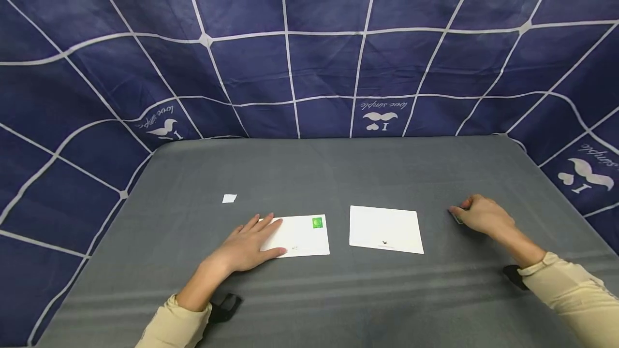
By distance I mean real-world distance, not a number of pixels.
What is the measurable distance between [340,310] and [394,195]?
28.3 centimetres

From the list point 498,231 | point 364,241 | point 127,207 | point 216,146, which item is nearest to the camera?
point 498,231

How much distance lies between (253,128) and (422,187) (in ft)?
1.541

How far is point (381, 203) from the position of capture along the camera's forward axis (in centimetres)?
49.7

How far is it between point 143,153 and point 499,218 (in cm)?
79.9

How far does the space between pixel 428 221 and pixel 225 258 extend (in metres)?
0.398

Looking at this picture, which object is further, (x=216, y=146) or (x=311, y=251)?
(x=216, y=146)

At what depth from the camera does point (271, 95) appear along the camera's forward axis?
1.744 ft

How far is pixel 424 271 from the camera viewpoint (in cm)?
40.4

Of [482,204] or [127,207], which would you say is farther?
[127,207]

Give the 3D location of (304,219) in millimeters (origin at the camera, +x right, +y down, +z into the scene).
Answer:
(-20, 107, 473)

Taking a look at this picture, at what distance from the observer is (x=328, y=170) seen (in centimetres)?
56.4

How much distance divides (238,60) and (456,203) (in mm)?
582

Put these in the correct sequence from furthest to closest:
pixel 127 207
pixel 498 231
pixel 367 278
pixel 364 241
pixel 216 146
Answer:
pixel 216 146 → pixel 127 207 → pixel 364 241 → pixel 367 278 → pixel 498 231

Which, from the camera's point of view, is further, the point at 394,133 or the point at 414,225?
the point at 394,133

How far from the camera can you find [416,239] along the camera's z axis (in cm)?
44.4

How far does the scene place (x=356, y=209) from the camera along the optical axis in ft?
1.607

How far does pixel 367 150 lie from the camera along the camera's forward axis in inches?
24.38

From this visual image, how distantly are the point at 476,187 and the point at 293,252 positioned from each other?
46.5cm

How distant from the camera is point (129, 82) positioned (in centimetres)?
47.9

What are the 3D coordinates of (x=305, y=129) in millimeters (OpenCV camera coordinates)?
(-23, -142, 633)

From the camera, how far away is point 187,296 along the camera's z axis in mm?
302

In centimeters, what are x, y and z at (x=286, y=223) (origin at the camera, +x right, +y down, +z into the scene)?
(-5.7, 11.4, 46.6)
